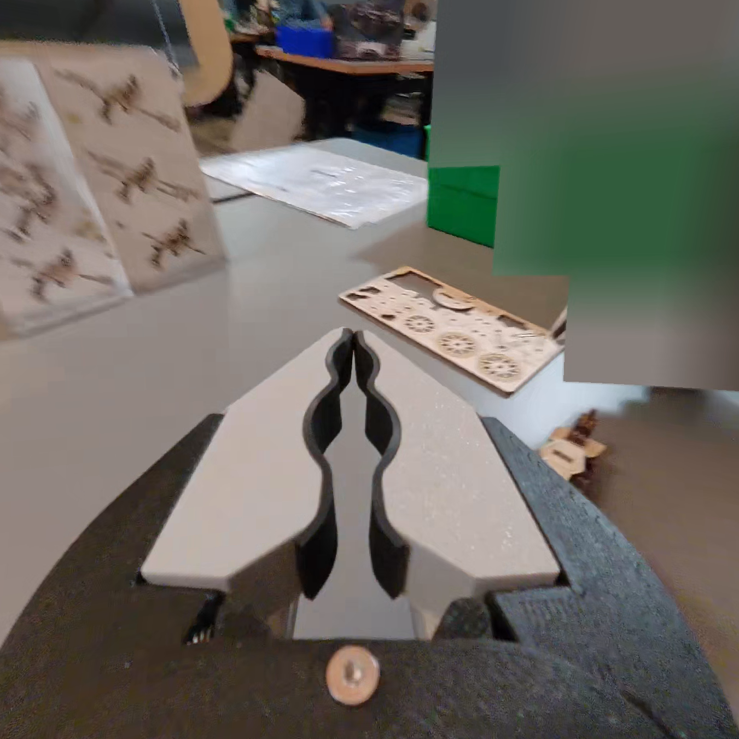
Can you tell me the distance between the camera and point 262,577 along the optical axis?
0.211 ft

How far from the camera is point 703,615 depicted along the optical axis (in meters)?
0.193

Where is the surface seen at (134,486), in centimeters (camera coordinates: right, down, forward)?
(-4.2, 2.1, 7.7)

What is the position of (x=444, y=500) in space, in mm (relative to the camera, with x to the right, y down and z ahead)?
(13, 23, 76)

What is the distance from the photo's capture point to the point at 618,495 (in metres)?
0.239

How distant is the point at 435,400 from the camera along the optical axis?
10.1 centimetres

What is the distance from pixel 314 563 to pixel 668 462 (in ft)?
0.864

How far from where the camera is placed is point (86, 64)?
311 millimetres

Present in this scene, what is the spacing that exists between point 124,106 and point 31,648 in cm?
38.9

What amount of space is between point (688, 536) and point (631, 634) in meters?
0.212

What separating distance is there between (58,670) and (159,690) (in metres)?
0.016

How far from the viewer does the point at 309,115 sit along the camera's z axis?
2.420 meters

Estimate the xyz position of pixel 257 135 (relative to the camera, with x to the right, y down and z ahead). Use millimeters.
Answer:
(-646, -1339, 2513)

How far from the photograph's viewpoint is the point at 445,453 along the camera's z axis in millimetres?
86

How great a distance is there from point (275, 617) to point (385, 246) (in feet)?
1.429

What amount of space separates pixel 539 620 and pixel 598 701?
12 millimetres

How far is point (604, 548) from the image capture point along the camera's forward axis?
0.069 m

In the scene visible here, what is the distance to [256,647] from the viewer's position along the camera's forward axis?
52mm
